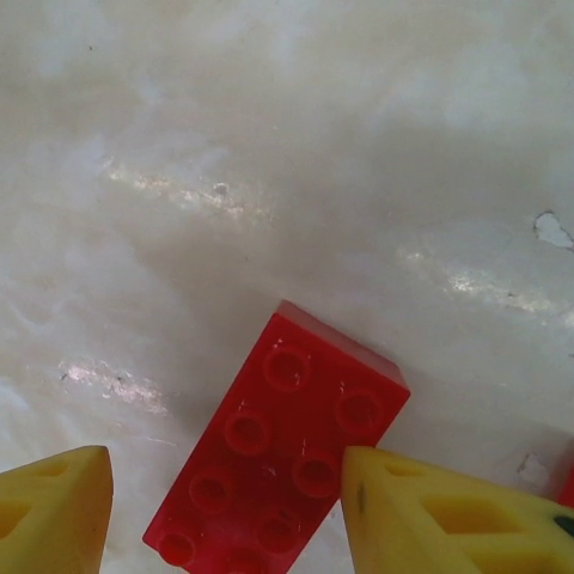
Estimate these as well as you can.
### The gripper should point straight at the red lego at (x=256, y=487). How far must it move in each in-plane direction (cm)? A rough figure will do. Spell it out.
One centimetre right, one centimetre down

